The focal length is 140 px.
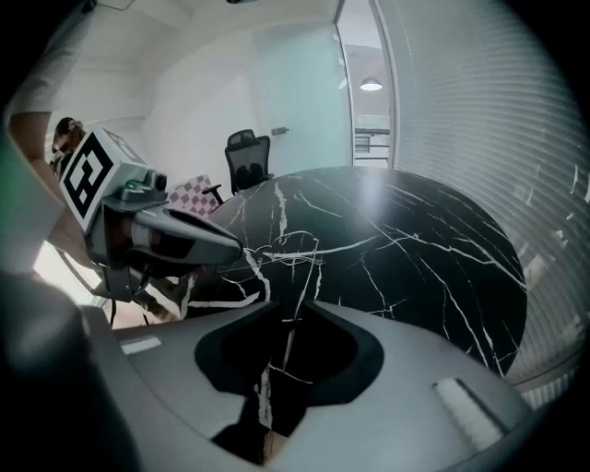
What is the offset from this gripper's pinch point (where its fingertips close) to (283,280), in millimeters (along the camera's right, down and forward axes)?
(-7, 5, 58)

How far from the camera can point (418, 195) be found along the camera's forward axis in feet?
0.94

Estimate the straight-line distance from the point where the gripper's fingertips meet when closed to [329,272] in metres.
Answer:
0.08

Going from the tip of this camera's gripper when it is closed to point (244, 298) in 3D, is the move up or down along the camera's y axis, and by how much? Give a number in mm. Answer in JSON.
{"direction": "down", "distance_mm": 23}

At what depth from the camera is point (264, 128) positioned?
135.1cm

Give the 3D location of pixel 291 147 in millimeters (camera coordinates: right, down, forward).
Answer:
(-32, -996, 1453)

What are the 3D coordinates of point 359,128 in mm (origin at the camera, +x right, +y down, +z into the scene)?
(861, -1381, 1478)

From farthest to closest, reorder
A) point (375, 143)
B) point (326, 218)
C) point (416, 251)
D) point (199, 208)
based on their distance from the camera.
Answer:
point (375, 143) → point (199, 208) → point (326, 218) → point (416, 251)

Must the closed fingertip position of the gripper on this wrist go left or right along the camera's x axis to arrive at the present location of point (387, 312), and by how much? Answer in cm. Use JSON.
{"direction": "right", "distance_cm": 9.8}

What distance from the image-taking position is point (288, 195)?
388mm

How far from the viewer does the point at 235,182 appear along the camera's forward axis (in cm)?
142.4

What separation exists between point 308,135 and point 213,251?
5.564ft

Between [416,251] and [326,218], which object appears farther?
[326,218]

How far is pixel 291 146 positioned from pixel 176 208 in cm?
163.5

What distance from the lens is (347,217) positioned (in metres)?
0.26

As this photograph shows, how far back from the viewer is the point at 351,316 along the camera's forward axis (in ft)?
0.23

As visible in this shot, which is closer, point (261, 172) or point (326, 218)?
point (326, 218)

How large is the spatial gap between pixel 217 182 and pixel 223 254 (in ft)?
6.68

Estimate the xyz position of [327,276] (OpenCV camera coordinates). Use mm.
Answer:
(39, 51, 159)

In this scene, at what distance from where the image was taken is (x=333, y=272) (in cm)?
16.3

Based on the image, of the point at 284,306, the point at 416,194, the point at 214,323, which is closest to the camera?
the point at 214,323

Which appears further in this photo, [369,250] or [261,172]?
[261,172]

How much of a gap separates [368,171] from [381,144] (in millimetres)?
1710

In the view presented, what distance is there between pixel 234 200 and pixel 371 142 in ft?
6.73

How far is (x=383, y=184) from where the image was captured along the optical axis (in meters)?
0.37

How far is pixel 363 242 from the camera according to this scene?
19.3 centimetres

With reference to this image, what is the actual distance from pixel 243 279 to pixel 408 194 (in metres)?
0.42
